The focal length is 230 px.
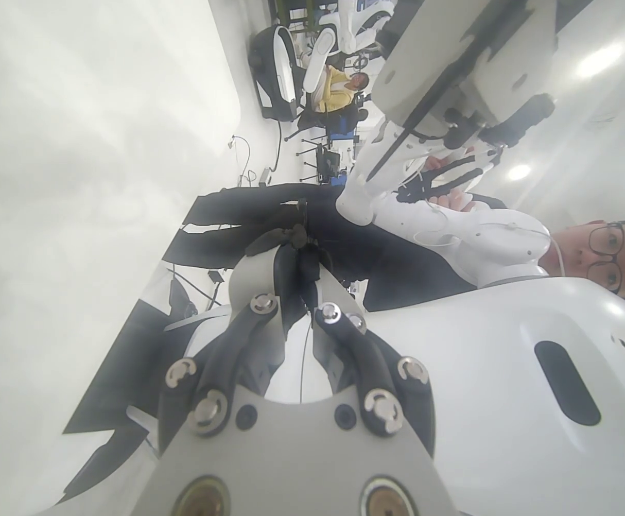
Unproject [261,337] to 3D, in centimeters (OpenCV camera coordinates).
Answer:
(-1.9, 3.0, 8.5)

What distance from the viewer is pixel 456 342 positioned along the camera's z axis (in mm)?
287

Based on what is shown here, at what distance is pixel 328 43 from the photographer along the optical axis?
6.190 ft

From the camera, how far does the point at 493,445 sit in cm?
23.0

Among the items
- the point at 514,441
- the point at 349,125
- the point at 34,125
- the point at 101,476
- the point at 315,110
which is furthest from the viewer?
the point at 349,125

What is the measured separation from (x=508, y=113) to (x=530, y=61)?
21mm

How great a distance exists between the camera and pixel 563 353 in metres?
0.241

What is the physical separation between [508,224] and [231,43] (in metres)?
2.291

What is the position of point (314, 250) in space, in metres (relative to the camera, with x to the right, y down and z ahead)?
(0.000, -0.005, 0.138)

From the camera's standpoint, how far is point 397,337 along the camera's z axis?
0.317 meters

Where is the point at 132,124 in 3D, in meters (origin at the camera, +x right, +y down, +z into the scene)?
(-0.232, -0.170, 0.278)

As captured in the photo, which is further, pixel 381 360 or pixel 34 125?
pixel 34 125

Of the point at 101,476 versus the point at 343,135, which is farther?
the point at 343,135

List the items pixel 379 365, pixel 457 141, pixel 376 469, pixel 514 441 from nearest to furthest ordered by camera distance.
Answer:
1. pixel 376 469
2. pixel 379 365
3. pixel 457 141
4. pixel 514 441

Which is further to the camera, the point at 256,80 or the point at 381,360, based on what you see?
the point at 256,80

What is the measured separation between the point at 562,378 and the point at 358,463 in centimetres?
29.6

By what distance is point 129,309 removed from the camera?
286mm

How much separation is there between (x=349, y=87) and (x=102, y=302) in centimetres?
340.2

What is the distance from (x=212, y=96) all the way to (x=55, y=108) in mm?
306

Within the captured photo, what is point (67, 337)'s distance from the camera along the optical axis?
22.0 cm

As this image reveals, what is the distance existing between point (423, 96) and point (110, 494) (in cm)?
157.2

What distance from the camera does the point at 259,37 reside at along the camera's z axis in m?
1.949

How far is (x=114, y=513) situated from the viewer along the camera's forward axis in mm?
926
